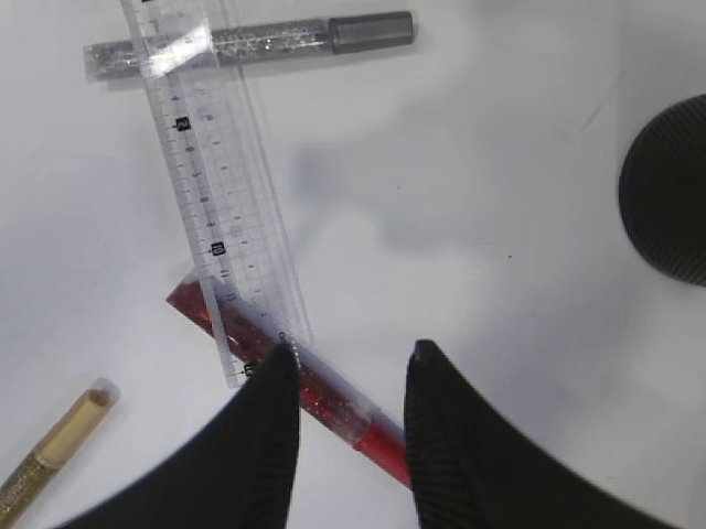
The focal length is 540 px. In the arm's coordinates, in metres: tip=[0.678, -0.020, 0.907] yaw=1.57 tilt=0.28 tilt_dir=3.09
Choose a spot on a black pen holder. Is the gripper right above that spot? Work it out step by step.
Black pen holder: pixel (667, 187)
Going straight down, the gripper lands at: (341, 267)
Offset right in the image ≈ 0.129 m
Offset up in the image ≈ 0.033 m
Image right, in the arm's axes = (cos(yaw), sin(yaw)) = (cos(1.57), sin(1.57)) = (0.001, 1.000)
Image up, in the arm's axes = (-sin(yaw), cos(yaw)) = (-1.000, 0.001)
Move = offset right × image right + offset up × image up = 0.129 × (0.001, 1.000) + 0.033 × (-1.000, 0.001) = (-0.033, 0.129) m
Goal = tip + move = (0.678, -0.020) + (-0.033, 0.129) = (0.645, 0.109) m
Distance to move = √((-0.033)² + 0.129²) = 0.133 m
Lined up (within 0.02 m)? 0.133 ≥ 0.02, so no
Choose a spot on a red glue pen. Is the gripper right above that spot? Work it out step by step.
Red glue pen: pixel (332, 402)
Going straight down, the gripper lands at: (341, 267)
Offset right in the image ≈ -0.004 m
Offset up in the image ≈ -0.055 m
Image right, in the arm's axes = (cos(yaw), sin(yaw)) = (cos(1.57), sin(1.57)) = (0.001, 1.000)
Image up, in the arm's axes = (-sin(yaw), cos(yaw)) = (-1.000, 0.001)
Move = offset right × image right + offset up × image up = -0.004 × (0.001, 1.000) + (-0.055) × (-1.000, 0.001) = (0.055, -0.004) m
Goal = tip + move = (0.678, -0.020) + (0.055, -0.004) = (0.733, -0.024) m
Distance to move = √(0.055² + (-0.004)²) = 0.055 m
Lined up (within 0.02 m)? 0.055 ≥ 0.02, so no
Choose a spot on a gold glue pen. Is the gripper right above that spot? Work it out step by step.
Gold glue pen: pixel (50, 456)
Going straight down, the gripper lands at: (341, 267)
Offset right in the image ≈ -0.118 m
Offset up in the image ≈ -0.074 m
Image right, in the arm's axes = (cos(yaw), sin(yaw)) = (cos(1.57), sin(1.57)) = (0.001, 1.000)
Image up, in the arm's axes = (-sin(yaw), cos(yaw)) = (-1.000, 0.001)
Move = offset right × image right + offset up × image up = -0.118 × (0.001, 1.000) + (-0.074) × (-1.000, 0.001) = (0.074, -0.118) m
Goal = tip + move = (0.678, -0.020) + (0.074, -0.118) = (0.752, -0.138) m
Distance to move = √(0.074² + (-0.118)²) = 0.139 m
Lined up (within 0.02 m)? 0.139 ≥ 0.02, so no
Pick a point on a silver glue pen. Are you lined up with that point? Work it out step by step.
Silver glue pen: pixel (244, 41)
Going straight down, the gripper lands at: (341, 267)
Offset right in the image ≈ -0.037 m
Offset up in the image ≈ 0.090 m
Image right, in the arm's axes = (cos(yaw), sin(yaw)) = (cos(1.57), sin(1.57)) = (0.001, 1.000)
Image up, in the arm's axes = (-sin(yaw), cos(yaw)) = (-1.000, 0.001)
Move = offset right × image right + offset up × image up = -0.037 × (0.001, 1.000) + 0.090 × (-1.000, 0.001) = (-0.090, -0.037) m
Goal = tip + move = (0.678, -0.020) + (-0.090, -0.037) = (0.588, -0.057) m
Distance to move = √((-0.090)² + (-0.037)²) = 0.097 m
Lined up (within 0.02 m)? 0.097 ≥ 0.02, so no
